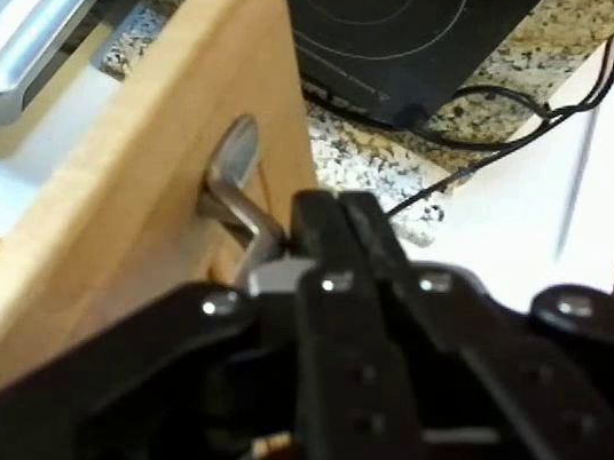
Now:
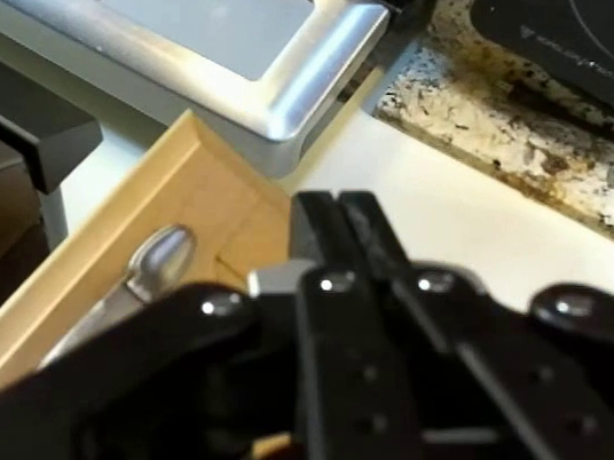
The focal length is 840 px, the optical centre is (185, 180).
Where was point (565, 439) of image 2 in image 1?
on the gripper
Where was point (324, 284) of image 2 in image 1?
on the gripper
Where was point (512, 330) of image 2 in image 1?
on the gripper
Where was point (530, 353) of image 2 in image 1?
on the gripper
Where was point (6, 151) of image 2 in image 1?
out of view
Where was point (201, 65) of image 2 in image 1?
out of view
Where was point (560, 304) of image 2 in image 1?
on the gripper
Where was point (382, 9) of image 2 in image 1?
out of view
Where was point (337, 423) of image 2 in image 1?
on the gripper
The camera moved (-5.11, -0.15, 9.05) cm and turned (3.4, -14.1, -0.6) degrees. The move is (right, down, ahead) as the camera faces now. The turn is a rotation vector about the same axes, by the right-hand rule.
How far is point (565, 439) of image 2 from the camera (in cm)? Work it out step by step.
Match in image 1: it moves with the camera, so can't triangulate
Depth ≈ 8.7 cm
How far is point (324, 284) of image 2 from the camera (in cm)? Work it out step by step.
Match in image 1: it moves with the camera, so can't triangulate
Depth ≈ 12.7 cm
